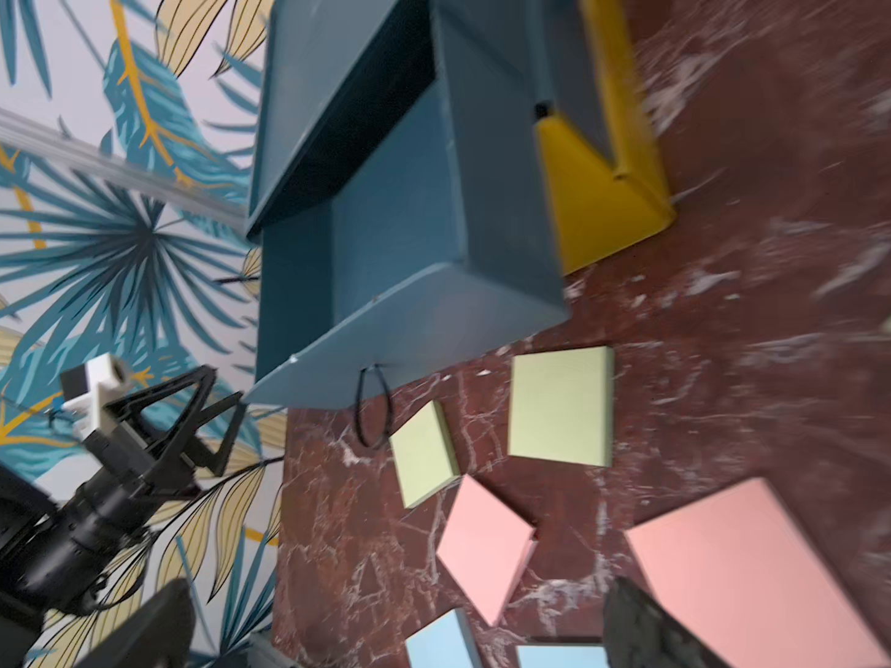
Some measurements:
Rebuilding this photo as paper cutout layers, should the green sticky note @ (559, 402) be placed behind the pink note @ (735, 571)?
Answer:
Yes
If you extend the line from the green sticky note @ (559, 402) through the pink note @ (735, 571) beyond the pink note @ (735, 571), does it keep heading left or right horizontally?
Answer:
Right
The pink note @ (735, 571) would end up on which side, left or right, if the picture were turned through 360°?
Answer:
Right
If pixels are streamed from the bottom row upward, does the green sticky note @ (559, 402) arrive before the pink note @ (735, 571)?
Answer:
No
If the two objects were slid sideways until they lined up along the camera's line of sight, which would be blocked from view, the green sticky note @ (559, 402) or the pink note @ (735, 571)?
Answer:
The green sticky note
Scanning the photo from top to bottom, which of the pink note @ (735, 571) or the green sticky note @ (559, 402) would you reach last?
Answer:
The pink note
